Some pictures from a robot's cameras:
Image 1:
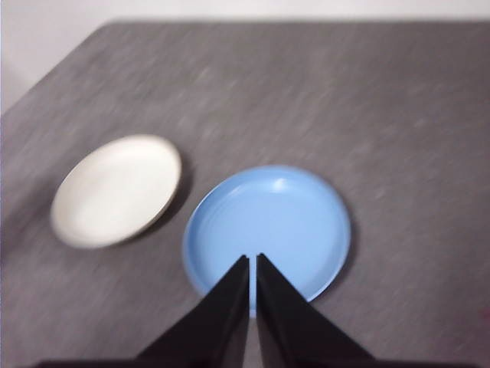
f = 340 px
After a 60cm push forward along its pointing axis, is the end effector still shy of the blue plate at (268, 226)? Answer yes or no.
no
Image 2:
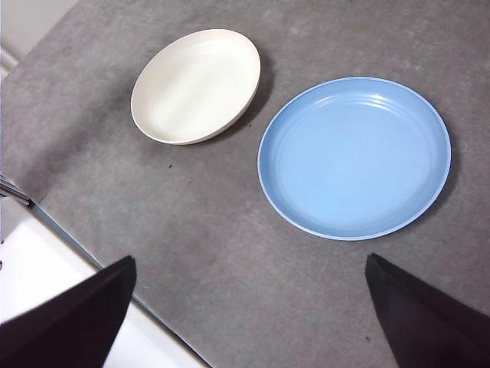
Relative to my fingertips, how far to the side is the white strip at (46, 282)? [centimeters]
26.5 to the left
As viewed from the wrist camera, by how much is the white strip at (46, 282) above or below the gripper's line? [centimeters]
21.1 down
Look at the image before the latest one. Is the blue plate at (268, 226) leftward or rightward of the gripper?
right
